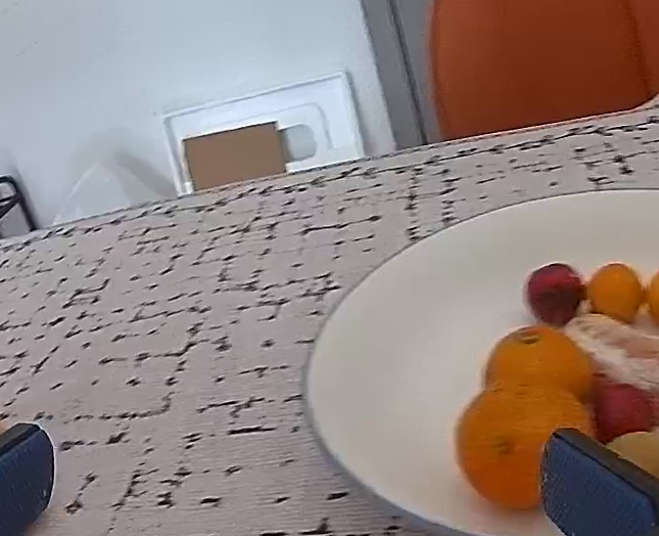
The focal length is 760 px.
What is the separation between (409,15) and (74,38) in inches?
32.32

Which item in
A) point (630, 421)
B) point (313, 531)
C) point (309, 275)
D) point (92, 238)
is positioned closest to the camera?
point (630, 421)

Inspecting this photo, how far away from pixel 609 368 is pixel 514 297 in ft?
0.251

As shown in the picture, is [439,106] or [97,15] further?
[97,15]

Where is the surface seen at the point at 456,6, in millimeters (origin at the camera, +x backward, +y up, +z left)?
(-708, 253, -125)

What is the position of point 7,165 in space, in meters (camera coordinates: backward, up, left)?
(-1.936, 0.278, 0.873)

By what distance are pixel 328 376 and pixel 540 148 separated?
0.293 meters

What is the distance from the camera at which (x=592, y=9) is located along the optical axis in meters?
0.737

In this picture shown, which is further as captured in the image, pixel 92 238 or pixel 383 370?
pixel 92 238

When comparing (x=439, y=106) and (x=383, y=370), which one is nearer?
(x=383, y=370)

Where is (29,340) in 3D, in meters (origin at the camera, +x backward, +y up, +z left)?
(-0.427, -0.043, 0.177)

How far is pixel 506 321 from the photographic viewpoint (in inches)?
12.37

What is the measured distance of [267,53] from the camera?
173.1cm

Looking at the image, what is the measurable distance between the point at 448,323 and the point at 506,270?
38 millimetres

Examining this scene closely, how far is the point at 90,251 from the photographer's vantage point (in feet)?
1.774

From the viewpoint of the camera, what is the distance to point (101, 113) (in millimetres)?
1843

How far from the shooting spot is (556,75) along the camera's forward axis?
2.402 ft

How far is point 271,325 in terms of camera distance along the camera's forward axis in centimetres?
37.2

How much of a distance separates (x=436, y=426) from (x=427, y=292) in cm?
6.7

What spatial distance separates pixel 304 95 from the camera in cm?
175.1

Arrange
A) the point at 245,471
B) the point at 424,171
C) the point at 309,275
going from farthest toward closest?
the point at 424,171, the point at 309,275, the point at 245,471

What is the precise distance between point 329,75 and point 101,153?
2.055 ft

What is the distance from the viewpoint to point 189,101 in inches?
71.06
